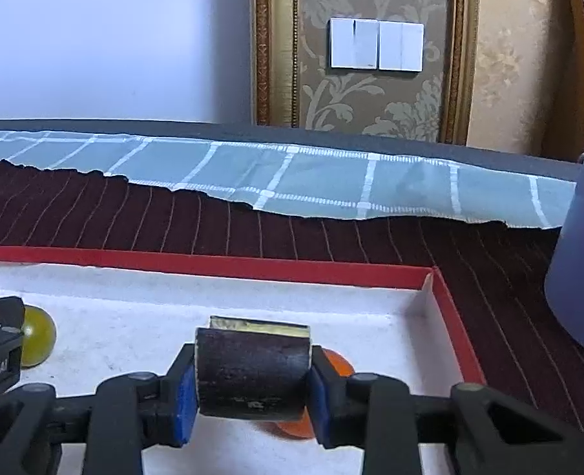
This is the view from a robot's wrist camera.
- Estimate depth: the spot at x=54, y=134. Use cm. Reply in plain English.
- Seen from the camera, the spot at x=54, y=134 lies at a depth of 60.9 centimeters.
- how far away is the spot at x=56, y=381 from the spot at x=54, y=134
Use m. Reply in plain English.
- Going straight from the spot at x=54, y=134 to the spot at x=56, y=381 covers 0.490 meters.
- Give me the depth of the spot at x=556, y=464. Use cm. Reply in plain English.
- The spot at x=556, y=464 lies at roughly 5.9 centimeters from the camera.
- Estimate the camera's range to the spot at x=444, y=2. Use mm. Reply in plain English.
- Along the camera's viewing axis, the spot at x=444, y=2 is 764 millimeters out.
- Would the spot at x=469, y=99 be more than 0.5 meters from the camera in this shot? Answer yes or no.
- yes
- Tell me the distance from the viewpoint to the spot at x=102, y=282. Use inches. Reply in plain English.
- The camera is separated from the spot at x=102, y=282 by 11.1 inches.
